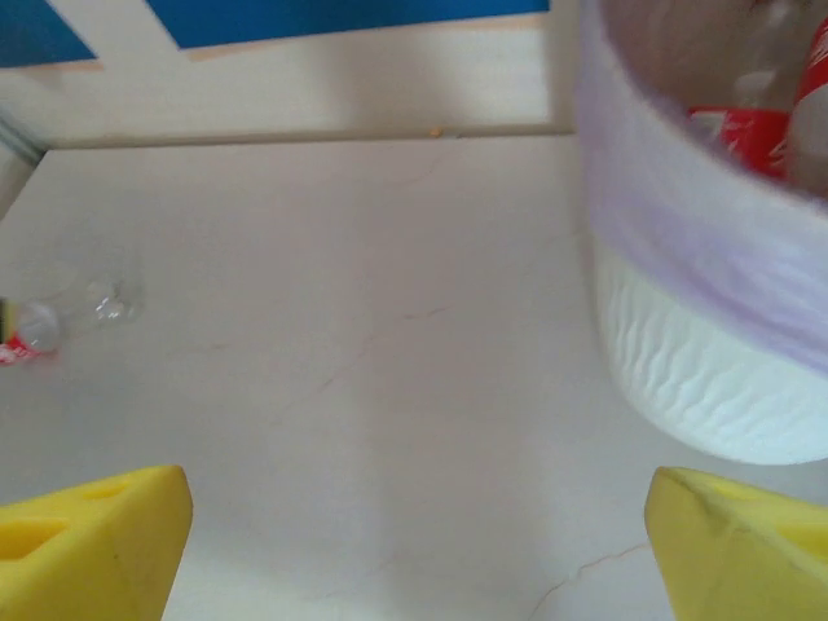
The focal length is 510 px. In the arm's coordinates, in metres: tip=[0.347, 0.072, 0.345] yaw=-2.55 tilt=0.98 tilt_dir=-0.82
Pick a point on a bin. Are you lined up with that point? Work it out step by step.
Bin: pixel (699, 362)
Where the gripper would land if lowered vertically: (518, 562)
Error right in the picture ≈ 0.103 m
Error up in the picture ≈ 0.080 m
Picture right, in the arm's axes = (cos(yaw), sin(yaw)) = (cos(-2.55), sin(-2.55)) = (-0.830, -0.558)
Picture up, in the arm's axes = (-sin(yaw), cos(yaw)) = (0.558, -0.830)
Move = error right · picture right + error up · picture up = 0.103 · (-0.830, -0.558) + 0.080 · (0.558, -0.830) = (-0.041, -0.124) m
Target = tip + move = (0.347, 0.072) + (-0.041, -0.124) = (0.306, -0.052) m
Distance to move = √((-0.041)² + (-0.124)²) = 0.131 m
Lined up (within 0.02 m)? 0.131 ≥ 0.02, so no
